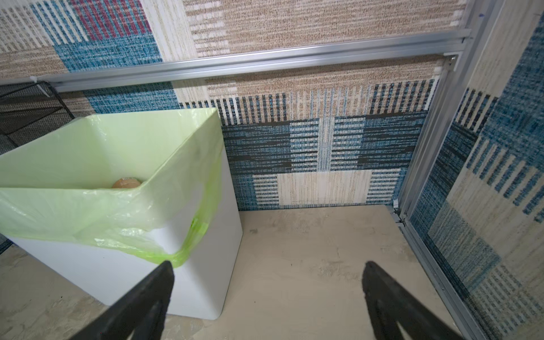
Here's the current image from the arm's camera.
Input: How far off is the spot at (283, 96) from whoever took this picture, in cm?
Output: 41.9 cm
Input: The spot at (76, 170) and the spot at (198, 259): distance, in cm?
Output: 29.3 cm
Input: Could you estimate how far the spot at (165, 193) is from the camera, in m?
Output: 0.200 m
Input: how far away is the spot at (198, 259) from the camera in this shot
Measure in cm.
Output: 27.9 cm
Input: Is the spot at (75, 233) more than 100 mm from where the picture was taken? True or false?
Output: true
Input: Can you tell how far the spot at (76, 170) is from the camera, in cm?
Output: 35.5 cm
